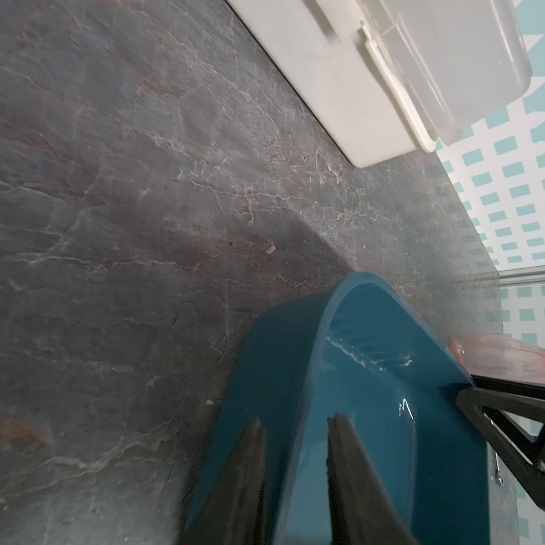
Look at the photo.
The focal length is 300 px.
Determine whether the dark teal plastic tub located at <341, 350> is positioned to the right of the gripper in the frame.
yes
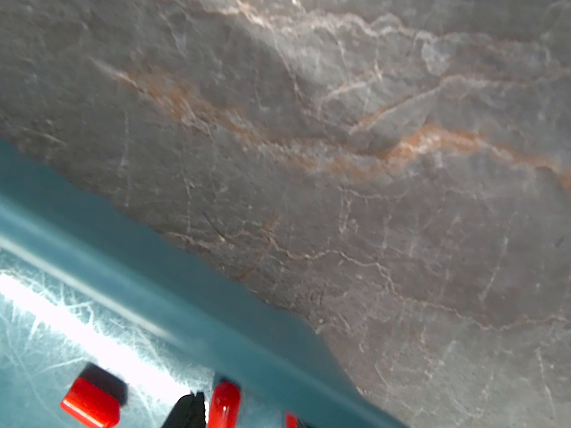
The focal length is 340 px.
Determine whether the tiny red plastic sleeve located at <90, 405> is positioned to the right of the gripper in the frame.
no
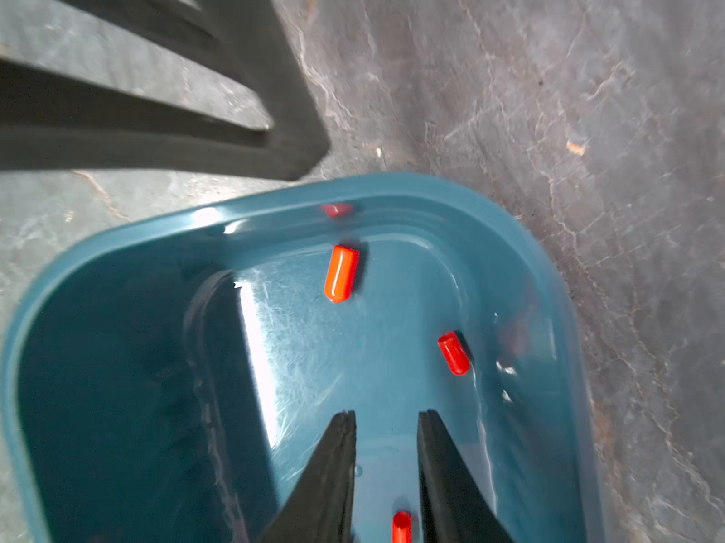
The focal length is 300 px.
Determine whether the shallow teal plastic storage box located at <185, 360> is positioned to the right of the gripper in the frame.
no
